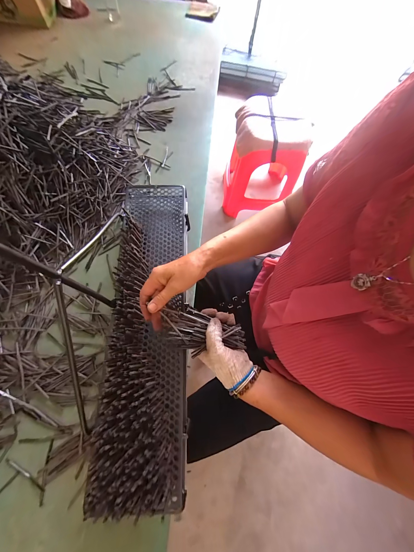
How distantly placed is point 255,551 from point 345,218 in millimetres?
1253

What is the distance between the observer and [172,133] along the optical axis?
2.261ft

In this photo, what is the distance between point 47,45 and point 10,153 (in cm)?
89.1

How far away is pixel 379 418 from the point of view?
24.5 cm

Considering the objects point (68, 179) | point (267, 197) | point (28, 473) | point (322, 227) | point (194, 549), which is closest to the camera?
point (322, 227)

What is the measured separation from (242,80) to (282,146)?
141.7 centimetres

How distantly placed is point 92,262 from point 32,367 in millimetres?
256

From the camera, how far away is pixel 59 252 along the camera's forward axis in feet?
1.680

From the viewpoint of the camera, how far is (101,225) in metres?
0.532

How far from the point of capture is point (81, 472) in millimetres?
374

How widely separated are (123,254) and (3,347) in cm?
33.8

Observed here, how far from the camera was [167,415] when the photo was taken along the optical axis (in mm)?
340

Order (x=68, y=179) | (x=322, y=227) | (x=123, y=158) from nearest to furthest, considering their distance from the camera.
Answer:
(x=322, y=227), (x=68, y=179), (x=123, y=158)

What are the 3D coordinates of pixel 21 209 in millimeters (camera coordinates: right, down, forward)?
(-449, -161, 493)

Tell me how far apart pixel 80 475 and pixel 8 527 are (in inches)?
4.81

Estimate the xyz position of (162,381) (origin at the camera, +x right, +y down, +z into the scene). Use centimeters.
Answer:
(-7.9, 18.4, 35.6)

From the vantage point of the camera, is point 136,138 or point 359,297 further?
point 136,138

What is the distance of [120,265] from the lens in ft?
1.298

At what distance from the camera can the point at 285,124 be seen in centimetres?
94.4

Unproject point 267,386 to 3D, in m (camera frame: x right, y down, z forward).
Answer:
(0.097, 0.177, 0.325)

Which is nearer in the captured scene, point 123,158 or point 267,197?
point 123,158

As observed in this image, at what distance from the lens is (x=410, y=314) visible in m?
0.176

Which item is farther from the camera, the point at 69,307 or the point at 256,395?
the point at 69,307
